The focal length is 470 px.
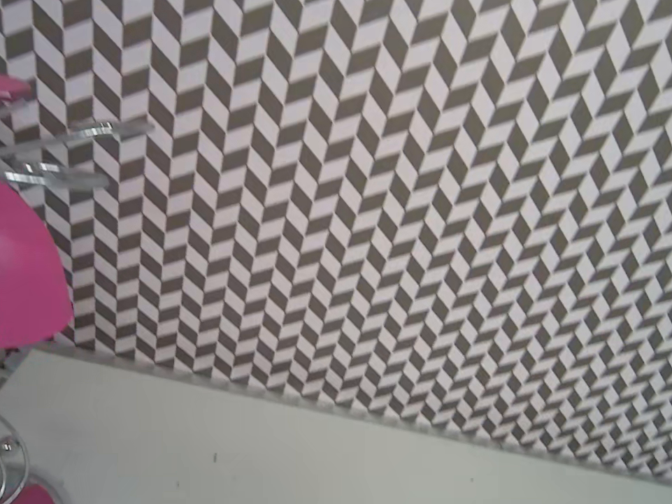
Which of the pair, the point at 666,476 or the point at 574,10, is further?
the point at 666,476

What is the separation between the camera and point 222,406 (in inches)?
22.84

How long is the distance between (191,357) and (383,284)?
0.268 meters

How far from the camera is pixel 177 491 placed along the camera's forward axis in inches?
18.24

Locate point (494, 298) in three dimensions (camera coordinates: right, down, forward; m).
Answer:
(0.192, 0.056, 0.570)

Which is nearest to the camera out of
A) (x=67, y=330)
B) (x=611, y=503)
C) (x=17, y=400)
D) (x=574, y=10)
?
(x=574, y=10)

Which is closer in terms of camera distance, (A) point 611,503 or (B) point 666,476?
(A) point 611,503

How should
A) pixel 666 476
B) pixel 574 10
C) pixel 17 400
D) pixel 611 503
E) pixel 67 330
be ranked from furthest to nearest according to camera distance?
pixel 666 476
pixel 611 503
pixel 67 330
pixel 17 400
pixel 574 10

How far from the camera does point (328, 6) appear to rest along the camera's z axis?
440 millimetres

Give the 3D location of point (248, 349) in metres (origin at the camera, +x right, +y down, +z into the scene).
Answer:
(-0.112, 0.121, 0.597)

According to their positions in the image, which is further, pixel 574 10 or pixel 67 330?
pixel 67 330

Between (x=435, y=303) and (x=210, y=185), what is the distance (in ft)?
0.947

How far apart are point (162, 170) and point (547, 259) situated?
1.427 feet

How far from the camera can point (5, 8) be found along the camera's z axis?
44.1cm

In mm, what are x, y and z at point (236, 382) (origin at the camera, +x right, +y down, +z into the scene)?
(-133, 169, 620)

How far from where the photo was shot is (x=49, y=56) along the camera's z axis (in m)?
0.456

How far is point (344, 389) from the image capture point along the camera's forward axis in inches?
24.55

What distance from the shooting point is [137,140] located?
1.612ft

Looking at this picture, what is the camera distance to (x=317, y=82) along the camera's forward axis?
466mm

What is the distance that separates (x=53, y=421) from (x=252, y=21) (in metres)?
0.434

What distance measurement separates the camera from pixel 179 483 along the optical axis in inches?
18.59

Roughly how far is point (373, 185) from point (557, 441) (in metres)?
0.461

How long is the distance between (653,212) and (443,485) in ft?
1.267
